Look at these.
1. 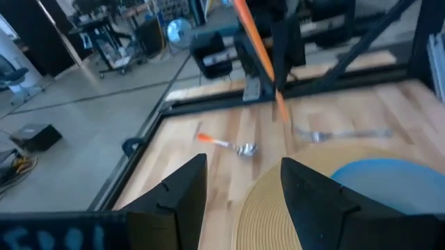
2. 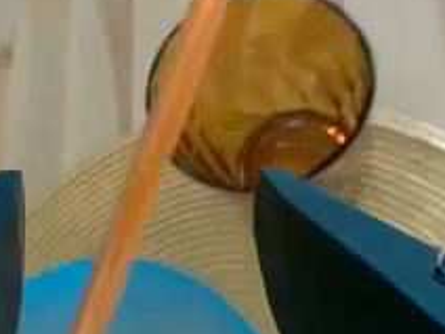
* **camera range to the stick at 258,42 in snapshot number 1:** 0.7 feet.
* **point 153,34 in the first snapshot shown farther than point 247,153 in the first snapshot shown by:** 11.4 feet.
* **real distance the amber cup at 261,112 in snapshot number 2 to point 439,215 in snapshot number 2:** 0.3 feet.
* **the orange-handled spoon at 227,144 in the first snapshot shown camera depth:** 1.8 feet.
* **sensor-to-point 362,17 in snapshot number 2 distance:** 1.3 feet.
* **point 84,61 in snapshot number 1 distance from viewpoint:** 16.9 feet.
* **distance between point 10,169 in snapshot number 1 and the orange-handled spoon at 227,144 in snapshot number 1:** 9.6 feet.
